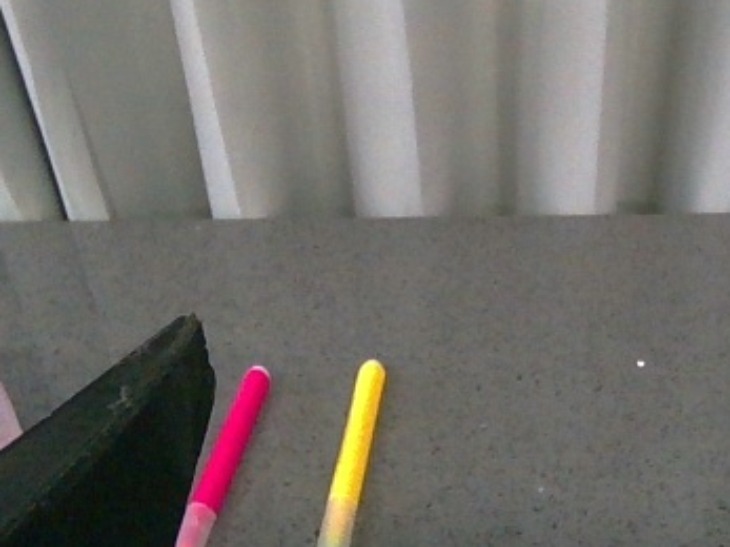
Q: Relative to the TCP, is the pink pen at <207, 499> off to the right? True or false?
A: False.
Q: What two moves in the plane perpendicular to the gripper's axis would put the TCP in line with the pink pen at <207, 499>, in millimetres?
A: 141 millimetres to the left; 285 millimetres down.
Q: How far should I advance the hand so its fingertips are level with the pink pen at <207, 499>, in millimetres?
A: 197 millimetres.
